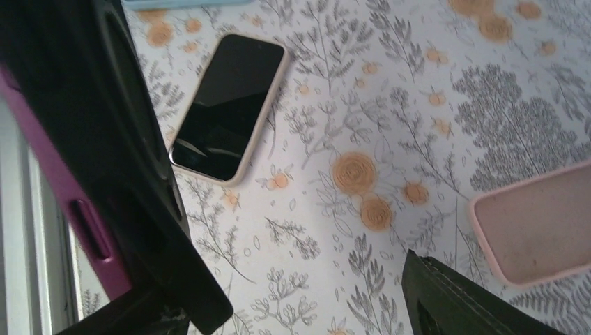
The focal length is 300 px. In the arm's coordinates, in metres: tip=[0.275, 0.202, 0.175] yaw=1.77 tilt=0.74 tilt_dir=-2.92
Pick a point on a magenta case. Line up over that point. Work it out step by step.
Magenta case: at (59, 184)
Going straight down, the gripper lands at: (309, 267)
Offset right in the image ≈ -0.049 m
Offset up in the image ≈ 0.019 m
Image right, in the arm's axes = (cos(yaw), sin(yaw)) = (cos(1.77), sin(1.77)) = (-0.198, 0.980)
Image up, in the arm's axes = (-sin(yaw), cos(yaw)) = (-0.980, -0.198)
Move = offset right × image right + offset up × image up = -0.049 × (-0.198, 0.980) + 0.019 × (-0.980, -0.198) = (-0.009, -0.052) m
New position = tip + move = (0.275, 0.202) + (-0.009, -0.052) = (0.266, 0.150) m
Length of the move = √((-0.009)² + (-0.052)²) = 0.053 m
Lined up to begin with (within 0.02 m)? 0.053 ≥ 0.02, so no
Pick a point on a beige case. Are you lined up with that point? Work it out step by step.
Beige case: at (226, 105)
Going straight down, the gripper lands at: (309, 267)
Offset right in the image ≈ -0.077 m
Offset up in the image ≈ 0.145 m
Image right, in the arm's axes = (cos(yaw), sin(yaw)) = (cos(1.77), sin(1.77)) = (-0.198, 0.980)
Image up, in the arm's axes = (-sin(yaw), cos(yaw)) = (-0.980, -0.198)
Move = offset right × image right + offset up × image up = -0.077 × (-0.198, 0.980) + 0.145 × (-0.980, -0.198) = (-0.127, -0.104) m
New position = tip + move = (0.275, 0.202) + (-0.127, -0.104) = (0.148, 0.098) m
Length of the move = √((-0.127)² + (-0.104)²) = 0.164 m
Lined up (within 0.02 m)? 0.164 ≥ 0.02, so no
